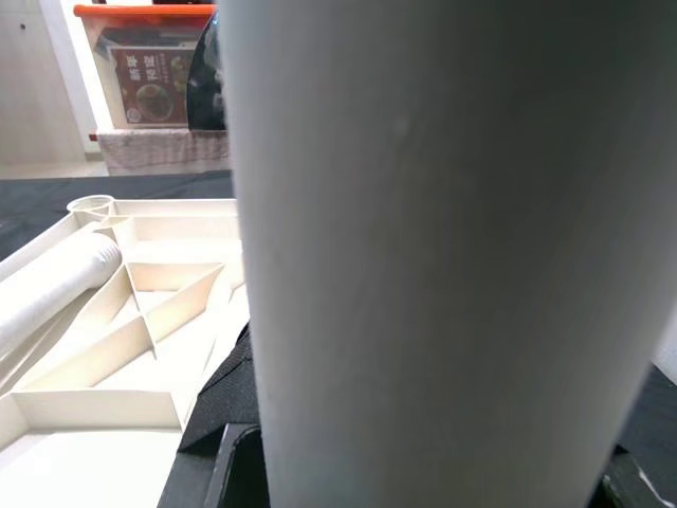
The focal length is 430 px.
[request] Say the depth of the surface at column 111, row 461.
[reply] Roughly 26.2 cm.
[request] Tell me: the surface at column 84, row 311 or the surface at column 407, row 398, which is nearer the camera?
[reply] the surface at column 407, row 398
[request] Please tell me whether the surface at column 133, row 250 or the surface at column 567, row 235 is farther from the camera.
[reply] The surface at column 133, row 250.
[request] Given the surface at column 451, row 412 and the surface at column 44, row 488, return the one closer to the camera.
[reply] The surface at column 451, row 412 is closest.
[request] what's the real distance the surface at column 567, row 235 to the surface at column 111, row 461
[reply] ~30.2 cm
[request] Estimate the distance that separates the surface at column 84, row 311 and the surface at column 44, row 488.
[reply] approx 15.3 cm
